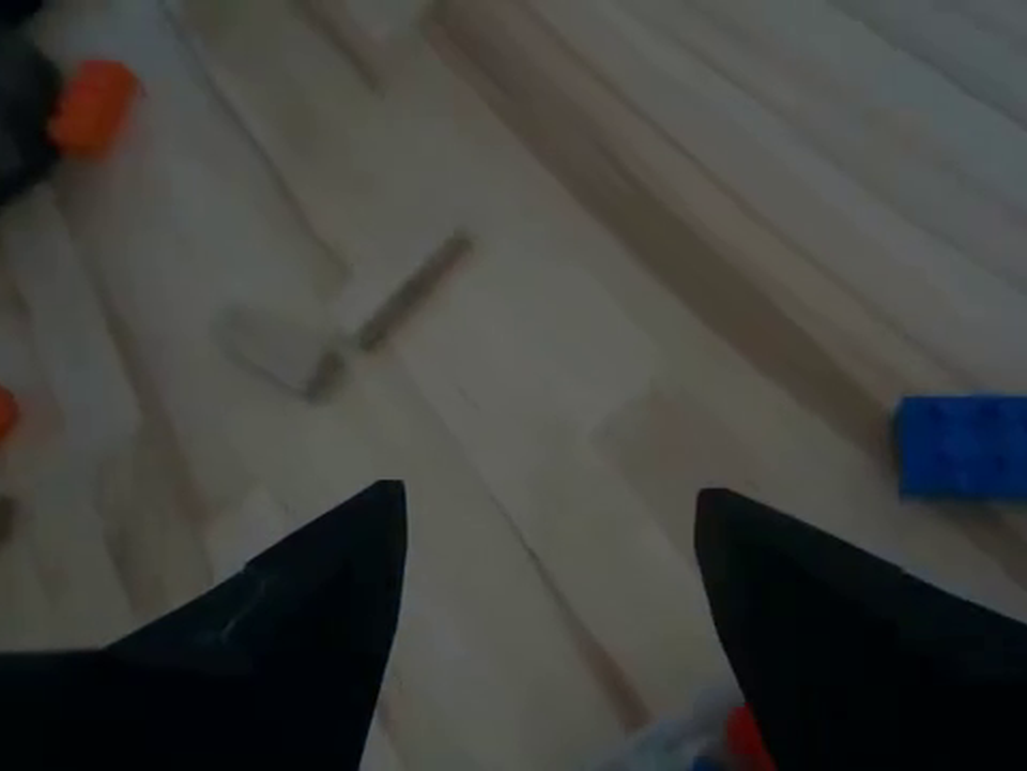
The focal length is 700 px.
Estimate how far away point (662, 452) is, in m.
0.277
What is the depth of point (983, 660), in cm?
5.7
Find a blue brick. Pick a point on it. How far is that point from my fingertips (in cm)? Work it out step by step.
Where the fingertips would meet: at (560, 506), depth: about 10.9 cm
Blue brick: at (1019, 446), depth: about 22.0 cm
Forward = object depth - fingertip depth = 22.0 - 10.9 = 11.1 cm
Right of the fingertips: about 15.8 cm
Down from the fingertips: about 0.0 cm
Straight-line distance = sqrt(forward^2 + right^2 + down^2) = sqrt(11.1^2 + 15.8^2 + 0.0^2) = 19.3 cm
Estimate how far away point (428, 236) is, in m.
0.346
